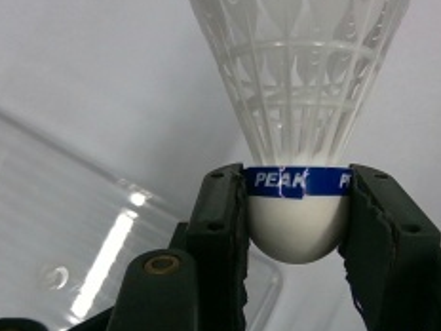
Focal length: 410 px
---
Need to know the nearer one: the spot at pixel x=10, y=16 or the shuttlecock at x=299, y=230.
Looks like the shuttlecock at x=299, y=230.
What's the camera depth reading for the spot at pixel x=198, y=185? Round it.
That's 26cm.
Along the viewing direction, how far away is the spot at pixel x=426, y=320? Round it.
7cm, roughly.
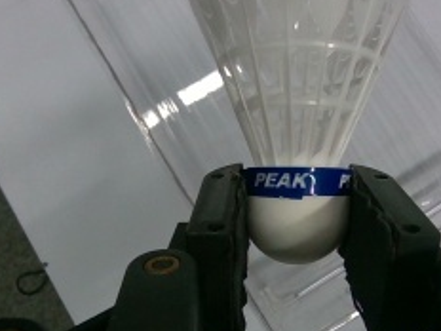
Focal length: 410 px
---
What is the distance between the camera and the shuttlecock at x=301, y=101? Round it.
Roughly 9cm.
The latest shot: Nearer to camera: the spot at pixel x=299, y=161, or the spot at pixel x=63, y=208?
The closer one is the spot at pixel x=299, y=161.
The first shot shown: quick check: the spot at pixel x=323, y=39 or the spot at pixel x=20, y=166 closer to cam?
The spot at pixel x=323, y=39 is the nearer one.
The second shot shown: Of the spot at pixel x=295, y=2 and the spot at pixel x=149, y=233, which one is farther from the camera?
The spot at pixel x=149, y=233.
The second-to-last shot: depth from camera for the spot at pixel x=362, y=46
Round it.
The camera is 8cm from the spot at pixel x=362, y=46.
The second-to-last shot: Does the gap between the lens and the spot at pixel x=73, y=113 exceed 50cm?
No
